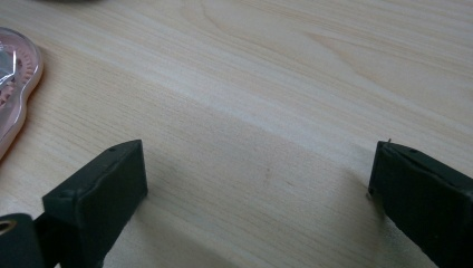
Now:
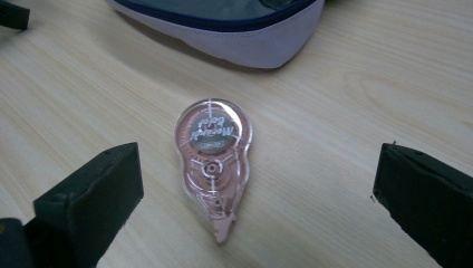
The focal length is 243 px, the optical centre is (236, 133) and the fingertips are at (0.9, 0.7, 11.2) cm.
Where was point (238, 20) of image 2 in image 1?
out of view
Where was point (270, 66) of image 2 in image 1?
out of view
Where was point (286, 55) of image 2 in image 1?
out of view
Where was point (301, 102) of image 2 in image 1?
[123, 29]
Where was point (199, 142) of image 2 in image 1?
out of view
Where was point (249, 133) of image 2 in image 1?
[33, 69]
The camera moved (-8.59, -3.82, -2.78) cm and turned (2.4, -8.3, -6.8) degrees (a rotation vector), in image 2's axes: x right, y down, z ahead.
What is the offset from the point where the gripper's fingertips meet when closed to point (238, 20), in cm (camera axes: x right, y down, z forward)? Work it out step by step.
In image 1: out of view, so can't triangulate
Depth by eye: about 15.9 cm
Right of the camera = (x - centre x) * depth / focal length = (238 - 236) * 15.9 / 243 = 0.1 cm
Down from the camera = (y - centre y) * depth / focal length = (20 - 133) * 15.9 / 243 = -7.4 cm
Offset = (right, down, depth) - fingertips = (0.1, -7.4, 15.9) - (0.9, 0.7, 11.2) = (-0.8, -8.1, 4.7) cm
Between the fingers? no
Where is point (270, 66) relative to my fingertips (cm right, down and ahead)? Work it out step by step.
In image 1: out of view, so can't triangulate
Depth by eye: about 18.6 cm
Right of the camera = (x - centre x) * depth / focal length = (270 - 236) * 18.6 / 243 = 2.6 cm
Down from the camera = (y - centre y) * depth / focal length = (66 - 133) * 18.6 / 243 = -5.1 cm
Offset = (right, down, depth) - fingertips = (2.6, -5.1, 18.6) - (0.9, 0.7, 11.2) = (1.7, -5.8, 7.4) cm
Between the fingers? no
